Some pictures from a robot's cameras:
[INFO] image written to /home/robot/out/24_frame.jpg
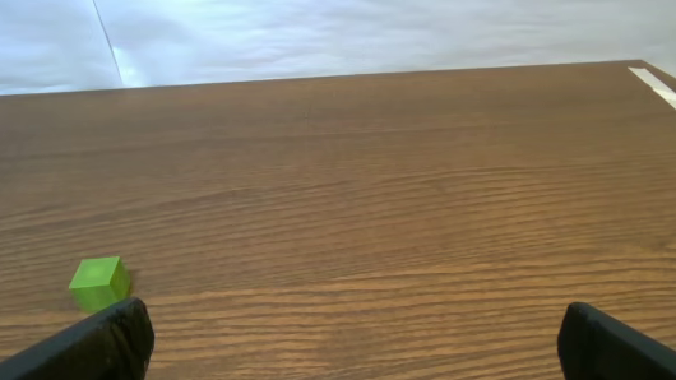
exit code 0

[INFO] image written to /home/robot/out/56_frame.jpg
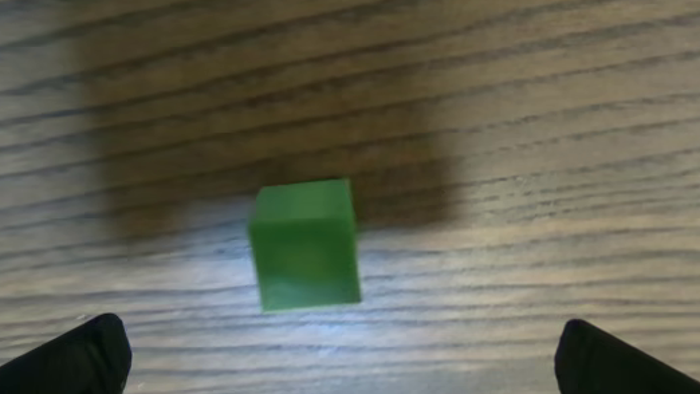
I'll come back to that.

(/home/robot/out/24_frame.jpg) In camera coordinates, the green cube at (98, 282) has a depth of 11.5 in.
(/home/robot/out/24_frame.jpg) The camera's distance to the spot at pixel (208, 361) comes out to 10.3 in.
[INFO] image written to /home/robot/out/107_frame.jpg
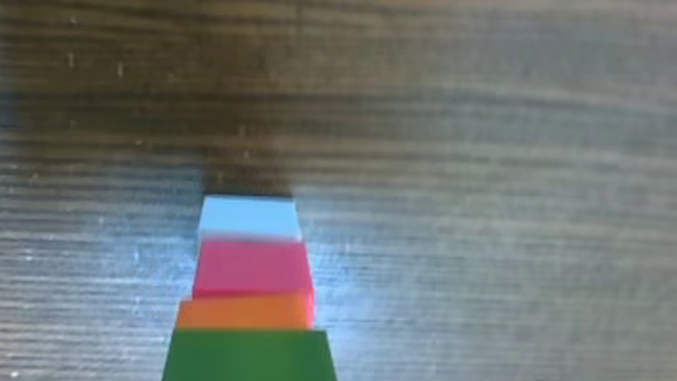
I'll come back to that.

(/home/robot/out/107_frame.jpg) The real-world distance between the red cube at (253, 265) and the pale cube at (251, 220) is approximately 1.0 in.
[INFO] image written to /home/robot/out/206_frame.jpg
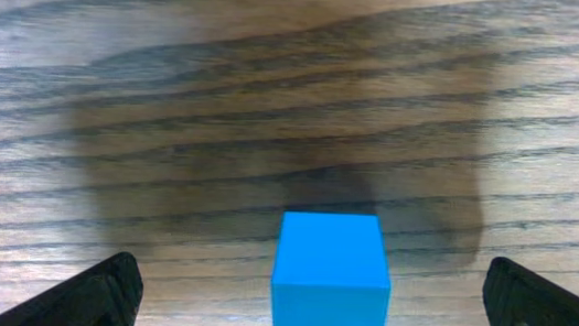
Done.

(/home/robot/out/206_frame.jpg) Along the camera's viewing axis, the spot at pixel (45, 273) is 4.6 in out.
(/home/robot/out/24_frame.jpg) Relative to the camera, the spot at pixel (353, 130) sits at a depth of 19.2 in.
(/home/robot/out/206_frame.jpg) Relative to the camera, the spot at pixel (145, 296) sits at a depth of 4.6 in.
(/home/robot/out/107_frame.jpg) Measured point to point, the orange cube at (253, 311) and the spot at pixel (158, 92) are 3.0 in apart.
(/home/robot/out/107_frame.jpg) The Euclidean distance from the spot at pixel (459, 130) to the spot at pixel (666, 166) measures 2.4 in.
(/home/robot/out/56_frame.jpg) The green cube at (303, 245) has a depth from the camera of 4.3 in.
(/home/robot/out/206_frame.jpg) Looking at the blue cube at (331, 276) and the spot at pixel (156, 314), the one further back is the spot at pixel (156, 314).
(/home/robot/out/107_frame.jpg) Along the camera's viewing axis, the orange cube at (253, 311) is 4.6 in out.
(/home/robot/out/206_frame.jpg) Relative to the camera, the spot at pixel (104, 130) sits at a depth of 3.6 in.
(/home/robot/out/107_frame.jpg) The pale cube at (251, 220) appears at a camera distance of 6.3 in.
